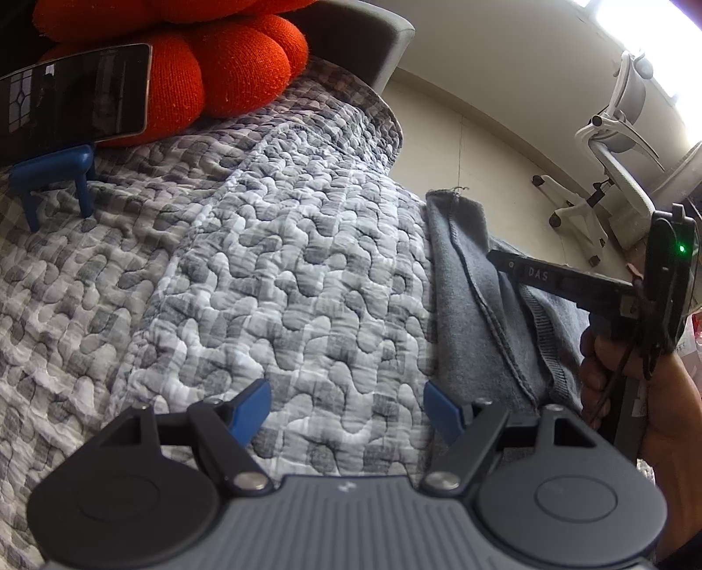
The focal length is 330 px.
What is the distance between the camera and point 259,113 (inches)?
Somewhere near 12.6 in.
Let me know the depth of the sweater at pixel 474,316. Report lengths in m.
Roughly 0.234 m from the viewpoint.
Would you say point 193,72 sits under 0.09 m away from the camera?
no
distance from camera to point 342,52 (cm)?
That's 37.8 cm.
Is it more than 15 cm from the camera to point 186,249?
yes
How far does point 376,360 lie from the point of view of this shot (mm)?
It's 200 mm away.
